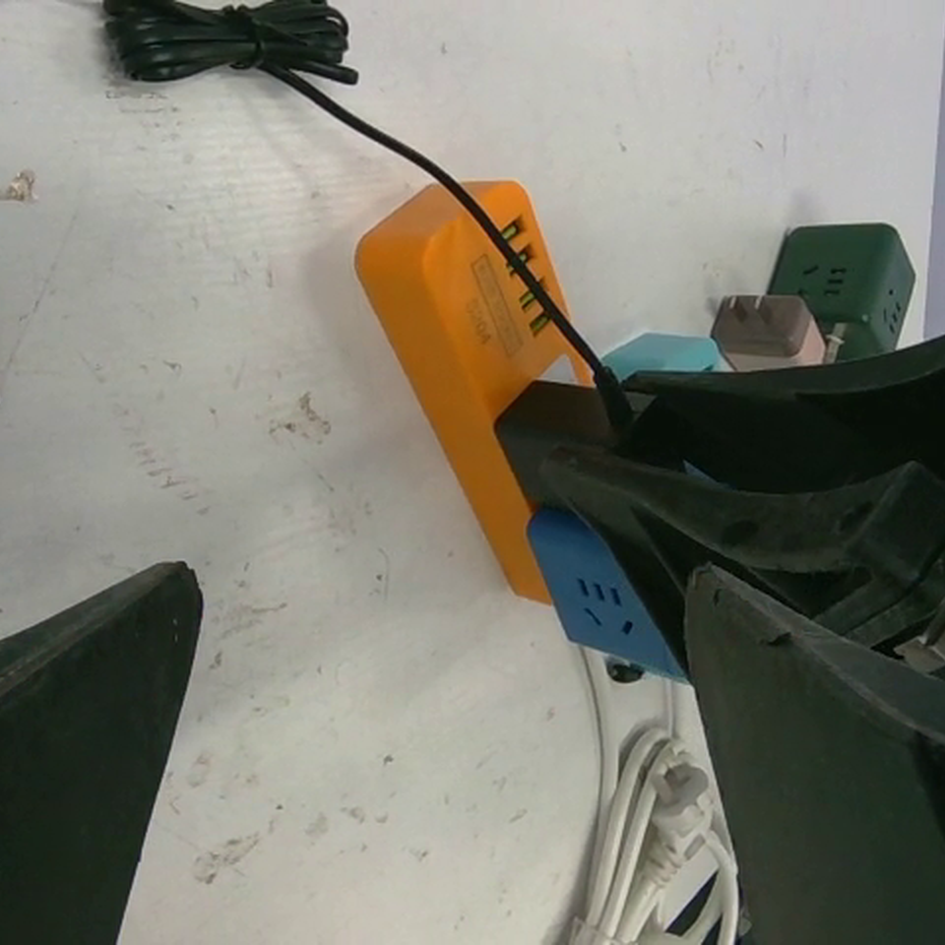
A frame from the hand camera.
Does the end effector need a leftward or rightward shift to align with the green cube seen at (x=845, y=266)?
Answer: right
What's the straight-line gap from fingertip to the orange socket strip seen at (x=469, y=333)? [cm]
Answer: 12.2 centimeters
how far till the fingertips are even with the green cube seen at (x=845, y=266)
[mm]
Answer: 281 millimeters
